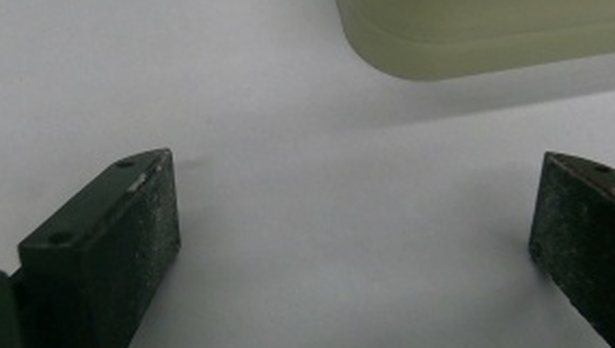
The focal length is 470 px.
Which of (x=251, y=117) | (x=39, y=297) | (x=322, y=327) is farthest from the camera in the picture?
(x=251, y=117)

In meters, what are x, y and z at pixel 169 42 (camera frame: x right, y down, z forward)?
(-0.038, -0.036, 0.126)

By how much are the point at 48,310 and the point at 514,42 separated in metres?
0.112

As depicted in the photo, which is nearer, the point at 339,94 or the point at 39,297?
the point at 39,297

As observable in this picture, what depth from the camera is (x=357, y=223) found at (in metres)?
0.105

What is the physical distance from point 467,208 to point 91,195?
7.7 cm

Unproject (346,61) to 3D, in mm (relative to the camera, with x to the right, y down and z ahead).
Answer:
(10, -30, 124)

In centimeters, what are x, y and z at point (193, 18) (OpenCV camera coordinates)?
(-3.2, -4.4, 13.0)

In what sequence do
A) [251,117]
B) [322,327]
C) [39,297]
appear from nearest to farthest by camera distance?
1. [39,297]
2. [322,327]
3. [251,117]

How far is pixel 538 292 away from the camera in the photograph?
0.098 meters

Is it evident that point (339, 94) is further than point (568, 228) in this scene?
Yes

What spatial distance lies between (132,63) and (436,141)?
81mm

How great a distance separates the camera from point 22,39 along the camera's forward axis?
0.415ft

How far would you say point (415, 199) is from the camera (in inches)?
4.22

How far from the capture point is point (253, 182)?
109 millimetres

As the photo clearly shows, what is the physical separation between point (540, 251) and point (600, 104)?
0.049 metres

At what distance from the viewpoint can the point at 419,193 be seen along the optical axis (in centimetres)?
10.8

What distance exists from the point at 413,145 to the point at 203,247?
5.4 centimetres

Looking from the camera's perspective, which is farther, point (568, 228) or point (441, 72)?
point (441, 72)

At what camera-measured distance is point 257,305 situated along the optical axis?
9.7 cm

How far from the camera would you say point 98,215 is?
0.067 metres

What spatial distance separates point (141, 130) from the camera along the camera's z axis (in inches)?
4.50

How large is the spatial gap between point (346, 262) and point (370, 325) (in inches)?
0.53
